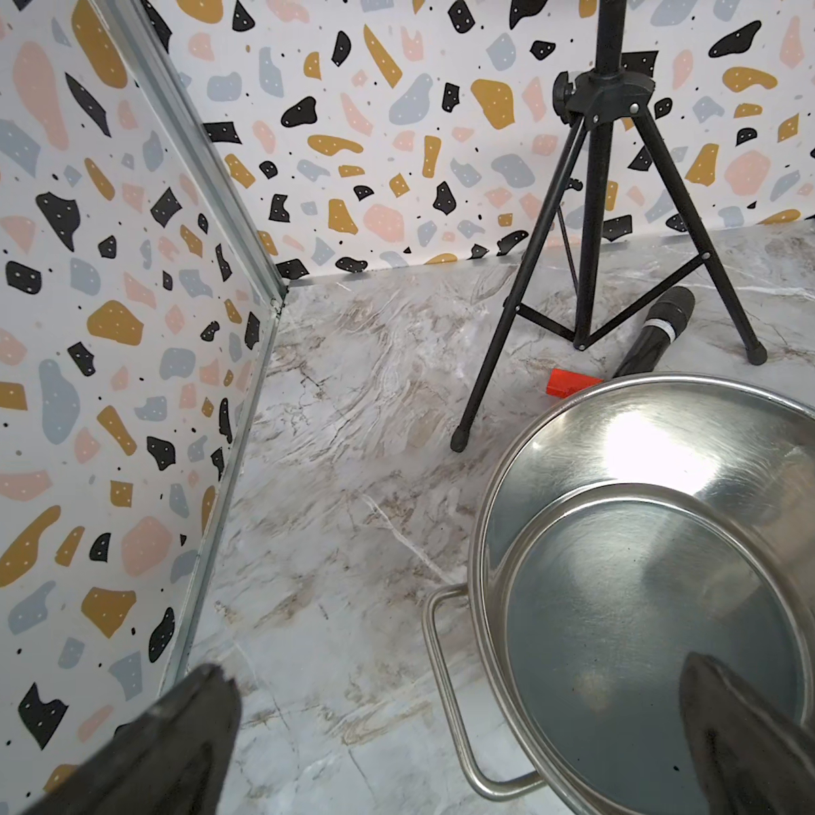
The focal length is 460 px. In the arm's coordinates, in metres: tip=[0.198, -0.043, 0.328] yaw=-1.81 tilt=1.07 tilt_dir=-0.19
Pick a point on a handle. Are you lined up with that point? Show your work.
Handle: pixel (500, 790)
Where the gripper would land if lowered straight down: (497, 739)
Error right in the image ≈ 0.004 m
Error up in the image ≈ -0.024 m
Image right, in the arm's axes = (cos(yaw), sin(yaw)) = (cos(-1.81), sin(-1.81)) = (-0.237, -0.972)
Image up, in the arm's axes = (-sin(yaw), cos(yaw)) = (0.972, -0.237)
Move = error right × image right + error up × image up = 0.004 × (-0.237, -0.972) + (-0.024) × (0.972, -0.237) = (-0.024, 0.002) m
New position = tip + move = (0.198, -0.043) + (-0.024, 0.002) = (0.174, -0.041) m
Length of the move = √((-0.024)² + 0.002²) = 0.024 m
Lined up (within 0.02 m)? 0.024 ≥ 0.02, so no
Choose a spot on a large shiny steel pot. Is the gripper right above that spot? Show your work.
Large shiny steel pot: pixel (695, 519)
Where the gripper would land if lowered straight down: (497, 739)
Error right in the image ≈ 0.192 m
Error up in the image ≈ 0.161 m
Image right, in the arm's axes = (cos(yaw), sin(yaw)) = (cos(-1.81), sin(-1.81)) = (-0.237, -0.972)
Image up, in the arm's axes = (-sin(yaw), cos(yaw)) = (0.972, -0.237)
Move = error right × image right + error up × image up = 0.192 × (-0.237, -0.972) + 0.161 × (0.972, -0.237) = (0.111, -0.225) m
New position = tip + move = (0.198, -0.043) + (0.111, -0.225) = (0.309, -0.268) m
Length of the move = √(0.111² + (-0.225)²) = 0.251 m
Lined up (within 0.02 m)? 0.251 ≥ 0.02, so no
